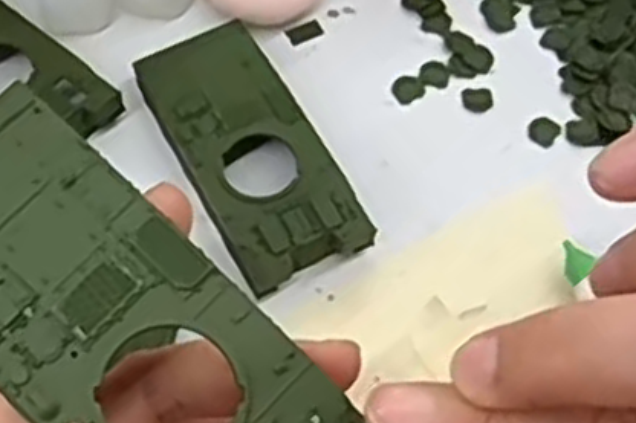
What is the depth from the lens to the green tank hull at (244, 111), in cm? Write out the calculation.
Opposite edges: (185, 40), (315, 263)
Real size across the view ~ 9.4 cm
Size in pixels = sqrt((315 - 185)**2 + (263 - 40)**2) = 258 px
Focal length ~ 1000 px
Distance from the camera = focal length * real size / size in pixels = 1000 * 9.4 / 258 = 36.4 cm
